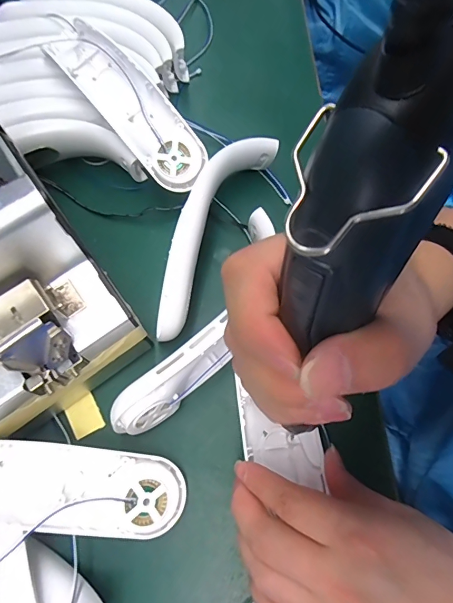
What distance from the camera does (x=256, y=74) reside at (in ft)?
1.44

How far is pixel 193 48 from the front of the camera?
46.3 centimetres

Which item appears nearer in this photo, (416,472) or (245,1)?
(416,472)

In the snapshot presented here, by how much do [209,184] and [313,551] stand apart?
27.2cm

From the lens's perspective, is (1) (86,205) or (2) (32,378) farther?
(1) (86,205)

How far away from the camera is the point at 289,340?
5.65 inches

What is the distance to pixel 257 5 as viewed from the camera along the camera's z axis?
0.49m

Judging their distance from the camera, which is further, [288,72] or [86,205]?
[288,72]

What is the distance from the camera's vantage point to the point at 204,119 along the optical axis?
433mm

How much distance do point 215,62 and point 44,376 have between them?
1.257 ft

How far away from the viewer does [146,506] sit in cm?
27.1

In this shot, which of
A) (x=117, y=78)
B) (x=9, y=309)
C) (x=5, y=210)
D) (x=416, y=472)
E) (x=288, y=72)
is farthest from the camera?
(x=288, y=72)

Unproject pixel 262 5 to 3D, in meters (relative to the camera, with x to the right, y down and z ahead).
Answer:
(0.043, -0.353, 0.487)

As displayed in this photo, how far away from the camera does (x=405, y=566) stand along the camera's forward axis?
19.6cm

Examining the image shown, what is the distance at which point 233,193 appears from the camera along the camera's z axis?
0.39m

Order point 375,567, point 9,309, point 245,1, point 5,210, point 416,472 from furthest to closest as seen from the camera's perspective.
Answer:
point 245,1
point 416,472
point 9,309
point 5,210
point 375,567

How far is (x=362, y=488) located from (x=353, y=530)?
0.148ft

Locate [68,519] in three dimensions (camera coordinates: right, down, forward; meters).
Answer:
(-0.103, 0.141, 0.265)

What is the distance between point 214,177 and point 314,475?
0.25m

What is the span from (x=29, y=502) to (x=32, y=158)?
285 millimetres

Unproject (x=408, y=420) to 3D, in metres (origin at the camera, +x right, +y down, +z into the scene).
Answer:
(0.171, 0.111, 0.384)

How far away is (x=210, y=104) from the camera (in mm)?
438

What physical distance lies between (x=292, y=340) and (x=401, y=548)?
0.439ft
